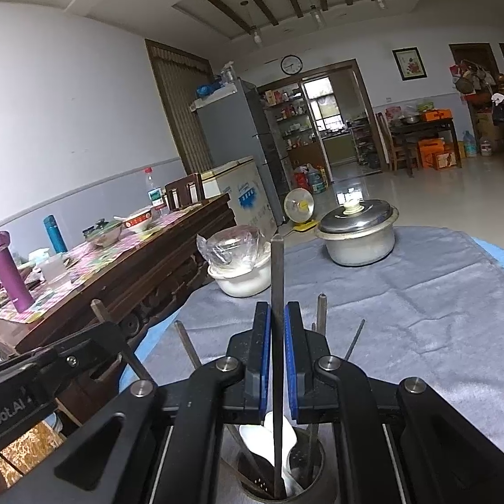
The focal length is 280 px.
In the photo, the grey cloth at <449, 320> appears, relative to the metal pot at <357, 231>, more to the right.
The way the metal pot at <357, 231> must go, vertically in the frame, to land at the grey cloth at <449, 320> is down.
The depth of the metal pot at <357, 231> relative to the grey cloth at <449, 320>, from the camera's perspective: farther.
